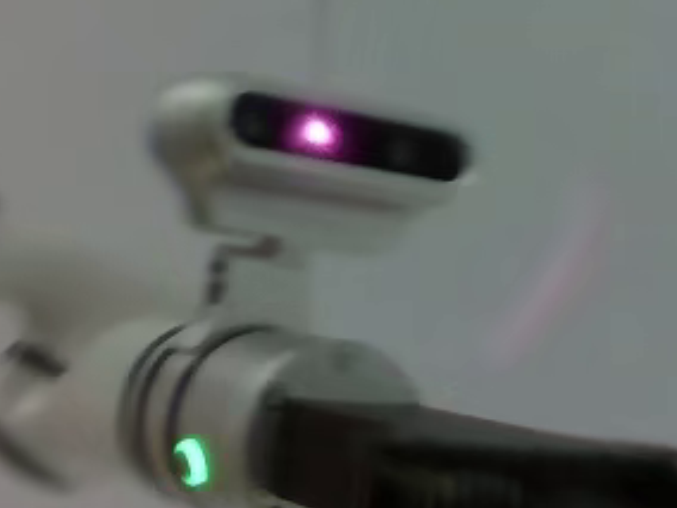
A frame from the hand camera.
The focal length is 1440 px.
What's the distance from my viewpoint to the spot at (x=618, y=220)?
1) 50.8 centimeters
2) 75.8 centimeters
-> 2) 75.8 centimeters
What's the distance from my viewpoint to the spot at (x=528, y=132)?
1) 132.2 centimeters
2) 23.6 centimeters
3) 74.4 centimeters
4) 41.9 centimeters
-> 3) 74.4 centimeters
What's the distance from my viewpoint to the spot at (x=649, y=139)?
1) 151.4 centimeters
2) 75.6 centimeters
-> 2) 75.6 centimeters
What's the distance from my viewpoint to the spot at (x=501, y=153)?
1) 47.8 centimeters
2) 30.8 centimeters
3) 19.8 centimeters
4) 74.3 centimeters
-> 4) 74.3 centimeters
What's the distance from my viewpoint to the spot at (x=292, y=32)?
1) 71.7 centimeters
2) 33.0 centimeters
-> 1) 71.7 centimeters
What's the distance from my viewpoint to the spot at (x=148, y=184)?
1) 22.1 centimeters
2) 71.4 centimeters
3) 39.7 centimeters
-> 2) 71.4 centimeters
